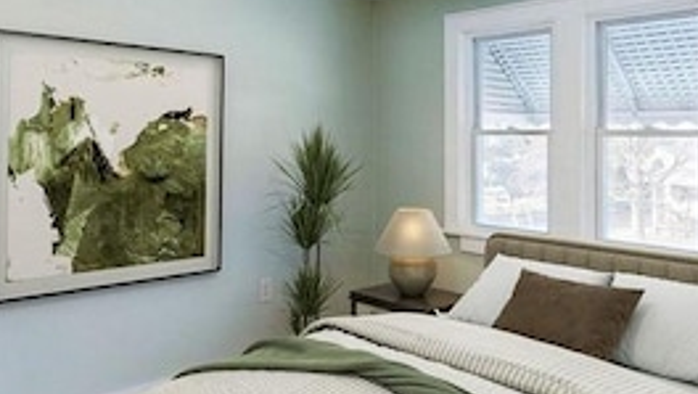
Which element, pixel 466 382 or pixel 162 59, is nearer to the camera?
pixel 466 382

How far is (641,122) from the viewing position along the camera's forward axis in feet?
11.0

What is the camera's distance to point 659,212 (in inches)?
130

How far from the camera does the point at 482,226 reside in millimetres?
4070

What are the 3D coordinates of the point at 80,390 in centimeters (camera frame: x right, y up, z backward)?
(-126, -90, -355)

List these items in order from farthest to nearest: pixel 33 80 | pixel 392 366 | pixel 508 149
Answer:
pixel 508 149, pixel 33 80, pixel 392 366

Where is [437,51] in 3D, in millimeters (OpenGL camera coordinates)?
(539, 872, -4145)

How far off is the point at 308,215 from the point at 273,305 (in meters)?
0.57

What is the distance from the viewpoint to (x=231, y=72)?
3883 mm

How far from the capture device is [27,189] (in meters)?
3.25

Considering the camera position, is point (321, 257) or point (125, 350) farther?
point (321, 257)

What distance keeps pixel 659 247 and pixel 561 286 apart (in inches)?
28.3

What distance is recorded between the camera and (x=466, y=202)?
4.08 m

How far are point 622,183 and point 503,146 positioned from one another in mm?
741

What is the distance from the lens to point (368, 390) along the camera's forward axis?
2.16 meters

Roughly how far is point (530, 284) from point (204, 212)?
176cm

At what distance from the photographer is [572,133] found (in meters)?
3.54

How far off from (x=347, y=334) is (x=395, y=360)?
1.47 feet

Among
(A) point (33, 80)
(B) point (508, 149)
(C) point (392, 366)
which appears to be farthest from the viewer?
(B) point (508, 149)

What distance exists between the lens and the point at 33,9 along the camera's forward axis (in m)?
3.20

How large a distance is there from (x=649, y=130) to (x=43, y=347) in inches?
118

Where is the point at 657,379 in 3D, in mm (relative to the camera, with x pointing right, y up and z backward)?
(1069, -622, -2449)
